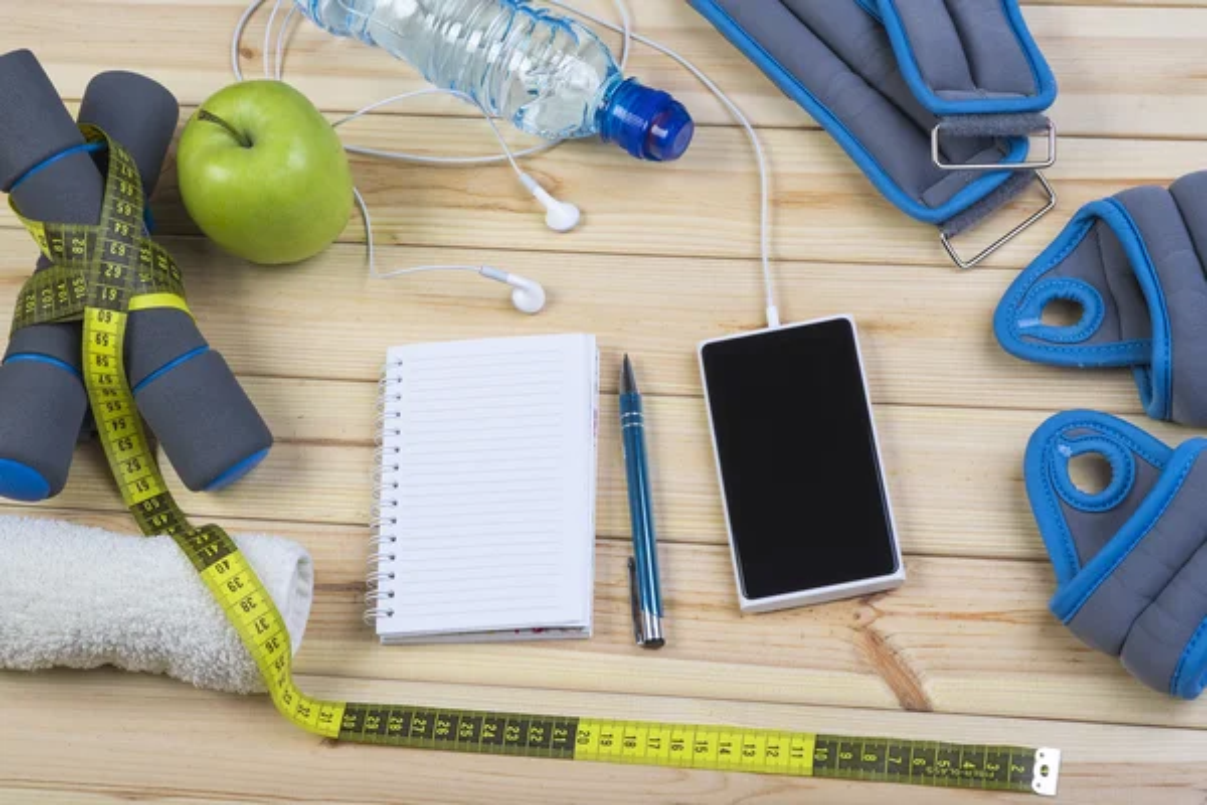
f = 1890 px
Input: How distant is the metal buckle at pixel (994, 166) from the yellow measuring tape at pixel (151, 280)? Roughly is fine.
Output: 16 in
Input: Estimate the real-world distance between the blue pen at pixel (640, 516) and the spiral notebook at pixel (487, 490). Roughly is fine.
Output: 3 in
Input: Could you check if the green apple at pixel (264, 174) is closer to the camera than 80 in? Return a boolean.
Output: true
